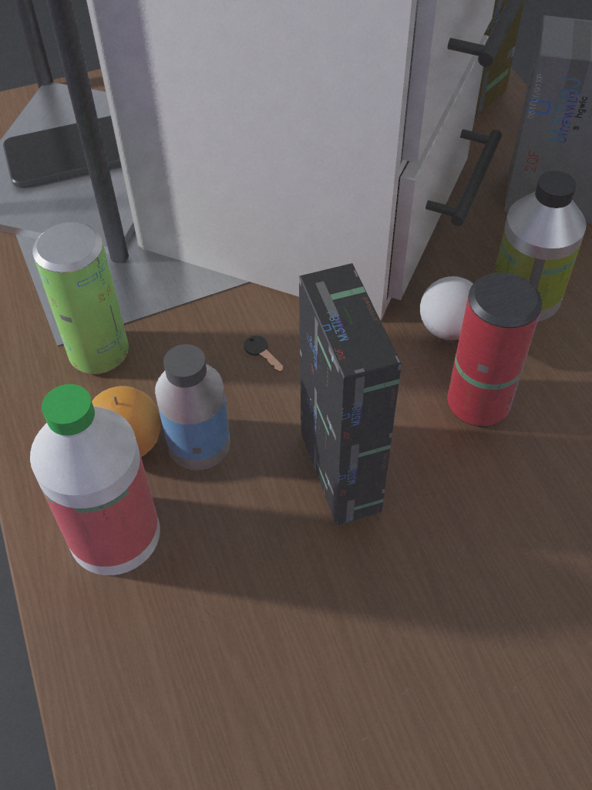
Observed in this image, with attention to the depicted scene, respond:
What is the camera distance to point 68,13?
2.170 ft

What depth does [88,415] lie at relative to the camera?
55.9 cm

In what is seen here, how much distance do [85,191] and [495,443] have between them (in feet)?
1.561

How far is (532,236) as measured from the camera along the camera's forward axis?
745 mm

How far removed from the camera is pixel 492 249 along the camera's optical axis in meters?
0.872

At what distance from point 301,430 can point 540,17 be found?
180.0 cm

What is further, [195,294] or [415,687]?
[195,294]

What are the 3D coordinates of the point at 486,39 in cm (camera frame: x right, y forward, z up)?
(16.9, 81.1, 31.6)

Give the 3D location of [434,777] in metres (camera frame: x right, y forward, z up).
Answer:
(0.090, 0.592, -0.248)

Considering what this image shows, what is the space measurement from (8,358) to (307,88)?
1.161 ft

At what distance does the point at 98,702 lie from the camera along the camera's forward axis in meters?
0.623

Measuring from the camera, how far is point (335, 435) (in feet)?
2.015

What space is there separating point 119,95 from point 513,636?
51.5 cm

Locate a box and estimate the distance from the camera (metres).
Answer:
(346,390), 0.559 metres

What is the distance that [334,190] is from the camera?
0.719 meters

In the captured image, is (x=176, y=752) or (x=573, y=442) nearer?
(x=176, y=752)

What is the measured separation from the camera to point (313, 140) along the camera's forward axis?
2.258 ft

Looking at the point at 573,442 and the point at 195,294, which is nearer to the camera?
the point at 573,442
